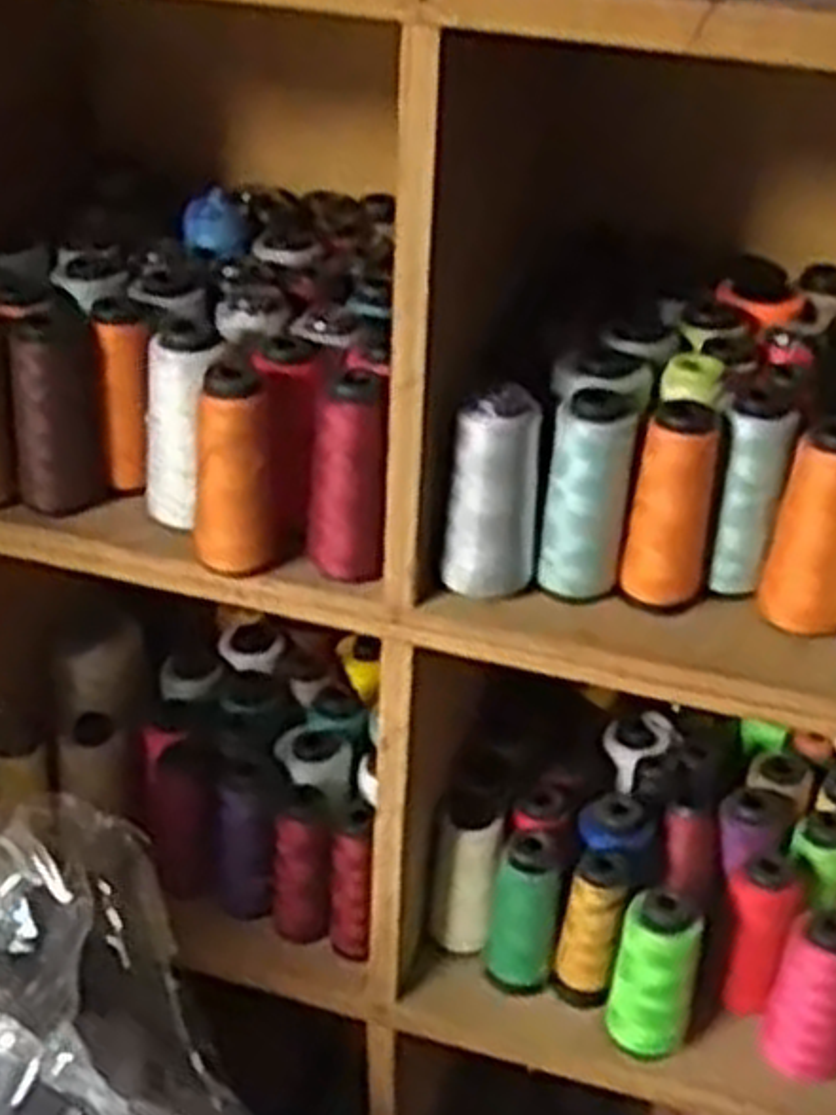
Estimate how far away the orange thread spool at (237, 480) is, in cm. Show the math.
Edge pixels: (237, 356), (235, 578)
Actual size ≈ 11.9 cm
Apparent size = sqrt((237 - 235)^2 + (578 - 356)^2) = 222 px
Focal length ≈ 1440 px
Depth = focal length * actual size / apparent size = 1440 * 11.9 / 222 = 77.2 cm
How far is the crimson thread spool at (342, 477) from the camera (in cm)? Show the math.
Edge pixels: (354, 369), (344, 584)
Actual size ≈ 11.4 cm
Apparent size = sqrt((354 - 344)^2 + (584 - 369)^2) = 215 px
Depth = focal length * actual size / apparent size = 1440 * 11.4 / 215 = 76.4 cm
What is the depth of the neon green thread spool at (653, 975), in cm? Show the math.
Edge pixels: (674, 892), (637, 1060)
Actual size ≈ 10.6 cm
Apparent size = sqrt((674 - 637)^2 + (1060 - 892)^2) = 172 px
Depth = focal length * actual size / apparent size = 1440 * 10.6 / 172 = 88.7 cm
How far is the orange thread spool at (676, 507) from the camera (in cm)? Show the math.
Edge pixels: (694, 402), (656, 612)
Actual size ≈ 11.3 cm
Apparent size = sqrt((694 - 656)^2 + (612 - 402)^2) = 213 px
Depth = focal length * actual size / apparent size = 1440 * 11.3 / 213 = 76.4 cm
